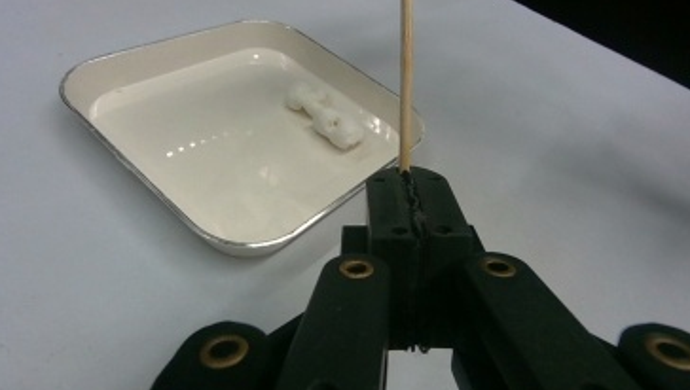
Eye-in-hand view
Depth of point x=455, y=336 from the viewer? In cm, please. Round it. About 8cm.
What distance separates point x=120, y=218 from the camera? In cm, please. Round it. About 18cm.
What's nearer the camera in this picture, point x=374, y=256 or point x=662, y=112? Point x=374, y=256.
Say which is nearer to the lens: point x=391, y=74 or point x=332, y=269. Point x=332, y=269.
dist point x=332, y=269 to point x=391, y=74? In cm, please. Round it. About 26cm.
At what distance from the camera does point x=154, y=262 appear? In cm, please. Round it. About 17cm.
